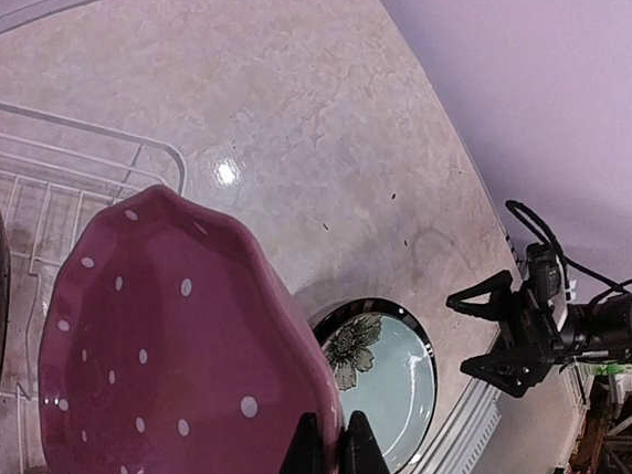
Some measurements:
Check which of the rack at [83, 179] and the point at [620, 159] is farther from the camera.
the point at [620, 159]

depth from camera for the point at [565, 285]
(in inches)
12.2 in

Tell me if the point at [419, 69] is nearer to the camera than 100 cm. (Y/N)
Y

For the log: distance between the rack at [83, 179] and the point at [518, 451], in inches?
33.4 in

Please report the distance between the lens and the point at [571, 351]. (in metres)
0.335 m

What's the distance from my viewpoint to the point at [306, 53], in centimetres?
48.4 cm

